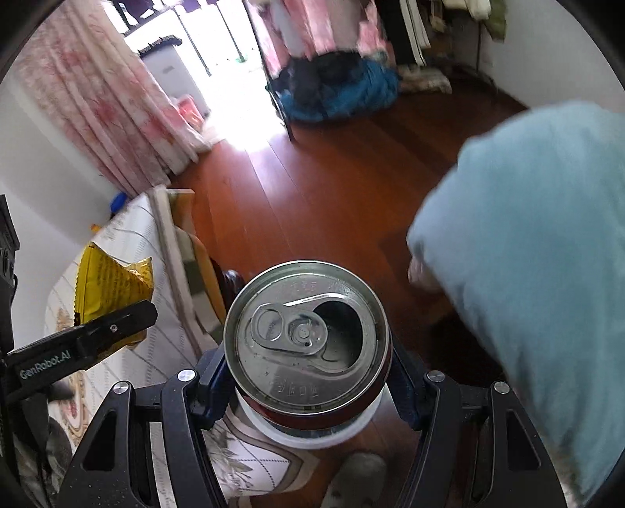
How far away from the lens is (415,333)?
57.4 centimetres

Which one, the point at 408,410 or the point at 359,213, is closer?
the point at 408,410

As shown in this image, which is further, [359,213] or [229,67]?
[229,67]

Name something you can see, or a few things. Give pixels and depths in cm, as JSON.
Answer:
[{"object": "opened red soda can", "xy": [305, 336], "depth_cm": 8.0}]

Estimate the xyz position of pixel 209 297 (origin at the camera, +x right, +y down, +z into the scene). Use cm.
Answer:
(-21.4, 6.9, 48.8)

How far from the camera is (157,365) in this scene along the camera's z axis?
0.820 ft

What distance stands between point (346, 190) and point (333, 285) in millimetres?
784

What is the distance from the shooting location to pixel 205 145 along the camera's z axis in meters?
1.139

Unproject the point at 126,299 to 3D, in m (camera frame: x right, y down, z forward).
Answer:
(-0.128, 0.023, 0.134)

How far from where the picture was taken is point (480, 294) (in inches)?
6.40

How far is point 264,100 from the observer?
131.0 centimetres

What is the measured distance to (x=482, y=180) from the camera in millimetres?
163

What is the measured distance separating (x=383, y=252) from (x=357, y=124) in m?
0.665

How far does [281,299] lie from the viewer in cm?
9.1

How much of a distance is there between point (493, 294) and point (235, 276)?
2.274 ft

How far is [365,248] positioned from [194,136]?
3.520 feet

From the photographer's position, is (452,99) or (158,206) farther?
(452,99)

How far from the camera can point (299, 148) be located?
0.975 m
